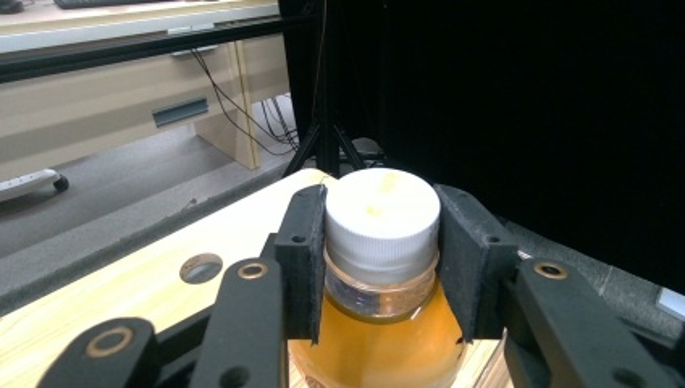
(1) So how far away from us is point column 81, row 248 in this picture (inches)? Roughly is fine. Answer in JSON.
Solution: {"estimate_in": 51}
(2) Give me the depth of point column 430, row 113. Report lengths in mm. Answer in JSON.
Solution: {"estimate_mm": 1341}
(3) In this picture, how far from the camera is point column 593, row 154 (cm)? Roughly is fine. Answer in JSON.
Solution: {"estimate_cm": 102}
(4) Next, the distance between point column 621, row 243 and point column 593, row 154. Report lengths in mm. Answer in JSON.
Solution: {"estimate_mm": 304}
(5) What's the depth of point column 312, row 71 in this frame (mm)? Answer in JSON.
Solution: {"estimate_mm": 1343}
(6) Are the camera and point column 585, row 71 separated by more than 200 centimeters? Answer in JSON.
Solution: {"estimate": false}
